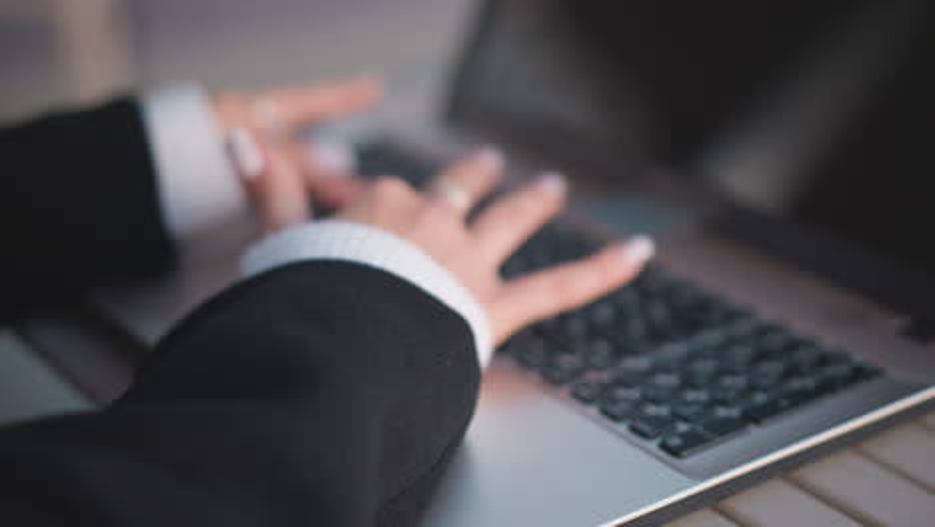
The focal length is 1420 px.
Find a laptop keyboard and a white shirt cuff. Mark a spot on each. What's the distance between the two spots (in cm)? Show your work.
Laptop keyboard: at (662, 348), depth ≈ 60.6 cm
White shirt cuff: at (372, 256), depth ≈ 55.9 cm
Gap in the image plane ≈ 12.6 cm
Depth gap = 60.6 - 55.9 = 4.7 cm
Total distance = sqrt(gap in the image plane^2 + depth gap^2) = sqrt(12.6^2 + 4.7^2) = 13.4 cm
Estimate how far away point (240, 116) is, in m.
0.788
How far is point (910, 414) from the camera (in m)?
0.578
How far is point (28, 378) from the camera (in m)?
0.612
